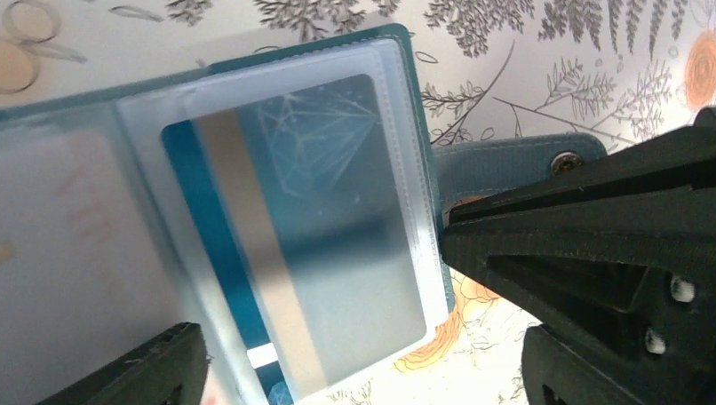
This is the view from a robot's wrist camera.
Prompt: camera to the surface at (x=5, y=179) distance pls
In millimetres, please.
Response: 77

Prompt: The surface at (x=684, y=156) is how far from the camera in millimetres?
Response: 103

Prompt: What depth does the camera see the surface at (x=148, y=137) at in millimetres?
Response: 85

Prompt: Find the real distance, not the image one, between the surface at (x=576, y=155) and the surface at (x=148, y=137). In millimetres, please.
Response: 121

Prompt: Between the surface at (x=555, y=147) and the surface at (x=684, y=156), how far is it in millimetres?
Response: 32

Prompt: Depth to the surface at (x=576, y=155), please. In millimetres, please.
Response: 121

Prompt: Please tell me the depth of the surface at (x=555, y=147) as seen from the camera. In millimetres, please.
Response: 122

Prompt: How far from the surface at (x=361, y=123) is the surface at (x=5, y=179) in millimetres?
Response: 79

